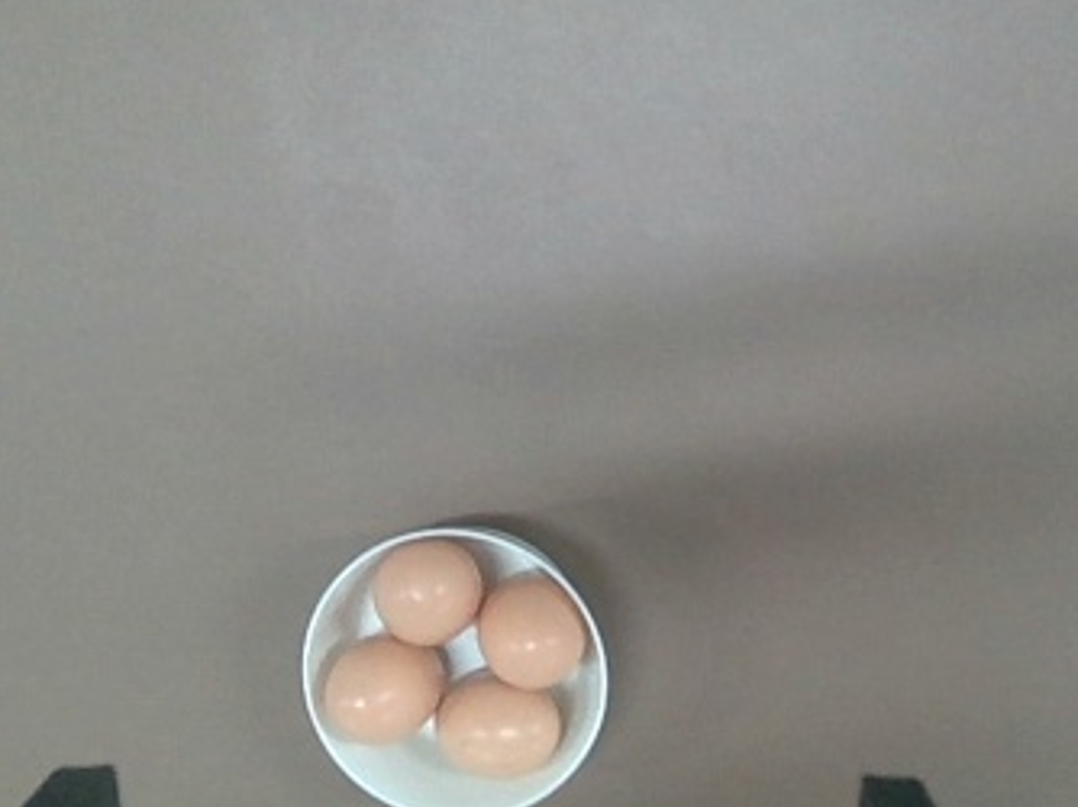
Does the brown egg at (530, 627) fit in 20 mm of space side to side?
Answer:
no
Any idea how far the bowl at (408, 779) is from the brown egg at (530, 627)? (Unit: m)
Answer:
~0.088 m
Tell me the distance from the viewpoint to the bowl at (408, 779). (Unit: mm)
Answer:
~500 mm
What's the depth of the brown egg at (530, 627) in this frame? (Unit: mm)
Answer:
~472 mm
